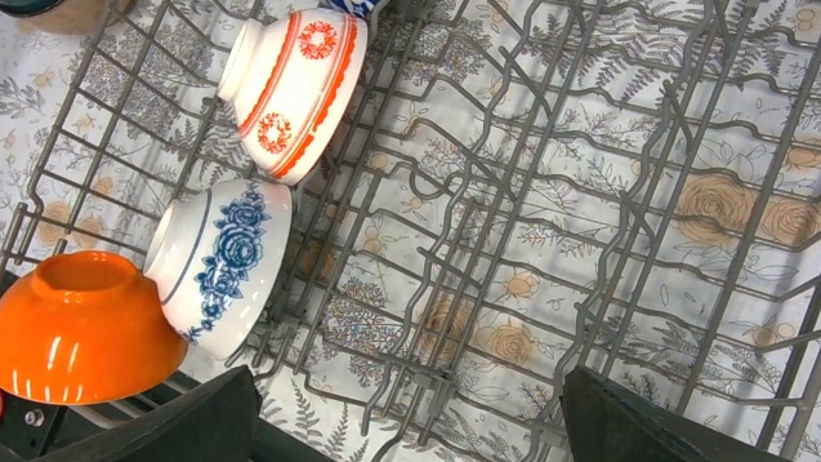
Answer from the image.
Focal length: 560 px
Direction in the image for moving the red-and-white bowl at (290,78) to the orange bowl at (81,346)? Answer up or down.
down
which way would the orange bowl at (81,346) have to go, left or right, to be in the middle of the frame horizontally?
right
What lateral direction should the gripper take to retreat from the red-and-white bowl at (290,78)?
right
